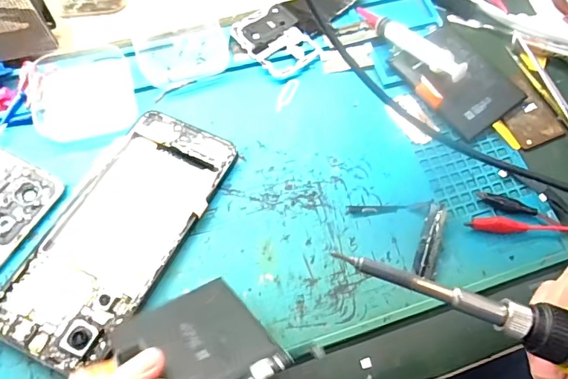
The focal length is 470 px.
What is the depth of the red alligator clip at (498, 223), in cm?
29.8
